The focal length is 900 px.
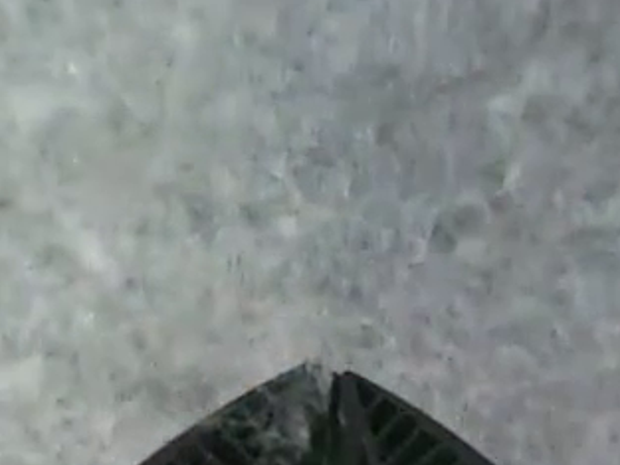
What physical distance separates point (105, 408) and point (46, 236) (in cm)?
3.0

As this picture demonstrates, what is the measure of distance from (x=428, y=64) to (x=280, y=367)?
54mm

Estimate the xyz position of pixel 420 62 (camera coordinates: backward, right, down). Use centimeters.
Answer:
(-13.6, 1.7, -2.6)

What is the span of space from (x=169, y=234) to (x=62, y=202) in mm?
17

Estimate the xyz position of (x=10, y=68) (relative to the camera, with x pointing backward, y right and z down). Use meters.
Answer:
(-0.139, -0.045, -0.025)

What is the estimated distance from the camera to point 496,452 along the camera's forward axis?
0.484ft

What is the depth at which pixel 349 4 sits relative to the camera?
13.5 centimetres

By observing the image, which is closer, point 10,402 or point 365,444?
point 365,444

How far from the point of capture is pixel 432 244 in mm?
141

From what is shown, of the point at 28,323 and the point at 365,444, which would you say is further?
the point at 28,323

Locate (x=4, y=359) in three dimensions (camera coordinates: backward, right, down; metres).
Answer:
(-0.147, -0.049, 0.020)

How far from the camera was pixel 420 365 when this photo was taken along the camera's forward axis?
145mm

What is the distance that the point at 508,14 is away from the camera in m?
0.13

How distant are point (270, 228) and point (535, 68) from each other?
48 mm

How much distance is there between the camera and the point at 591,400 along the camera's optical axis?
0.14m

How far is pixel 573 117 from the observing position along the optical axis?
0.447 ft

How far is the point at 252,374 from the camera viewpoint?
147mm

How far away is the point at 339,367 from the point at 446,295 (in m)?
0.02

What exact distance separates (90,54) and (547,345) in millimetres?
85

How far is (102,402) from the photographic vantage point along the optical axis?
0.15 metres
